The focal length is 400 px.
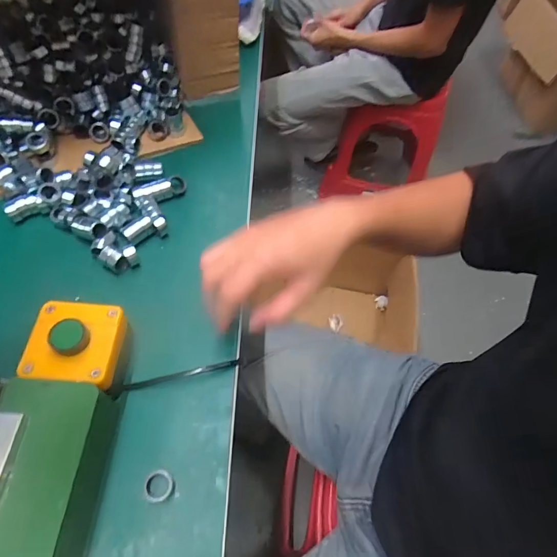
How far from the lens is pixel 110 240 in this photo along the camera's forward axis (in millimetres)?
419

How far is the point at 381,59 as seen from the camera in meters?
1.006

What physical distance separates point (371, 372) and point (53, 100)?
1.778ft

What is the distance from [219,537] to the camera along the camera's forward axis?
1.014ft

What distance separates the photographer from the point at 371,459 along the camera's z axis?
47.2 cm

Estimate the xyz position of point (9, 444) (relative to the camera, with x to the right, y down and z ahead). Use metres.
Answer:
(-0.183, 0.113, 0.269)

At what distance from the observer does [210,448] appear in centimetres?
33.8

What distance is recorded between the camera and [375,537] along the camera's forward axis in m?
0.437

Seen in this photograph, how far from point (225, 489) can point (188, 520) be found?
35 millimetres

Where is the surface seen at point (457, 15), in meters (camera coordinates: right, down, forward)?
(0.415, -0.609, 0.913)

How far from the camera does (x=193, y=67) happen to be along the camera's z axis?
522 millimetres

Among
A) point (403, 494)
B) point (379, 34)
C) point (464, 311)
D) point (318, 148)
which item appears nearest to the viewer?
point (403, 494)

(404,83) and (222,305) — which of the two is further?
(404,83)

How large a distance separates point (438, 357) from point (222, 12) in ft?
3.385

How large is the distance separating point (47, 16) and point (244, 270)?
1.401 feet

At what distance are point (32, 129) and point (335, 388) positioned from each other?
1.627ft

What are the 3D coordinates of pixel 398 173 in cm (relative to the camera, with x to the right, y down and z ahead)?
(47.4, -41.7, 156.6)

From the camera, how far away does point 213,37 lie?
0.505 metres

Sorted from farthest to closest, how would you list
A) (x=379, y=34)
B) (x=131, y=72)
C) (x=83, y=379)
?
(x=379, y=34), (x=131, y=72), (x=83, y=379)

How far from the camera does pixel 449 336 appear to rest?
1.153 meters

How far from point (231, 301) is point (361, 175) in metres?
1.388

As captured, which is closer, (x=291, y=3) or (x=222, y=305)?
(x=222, y=305)

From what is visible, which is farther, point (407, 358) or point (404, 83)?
point (404, 83)
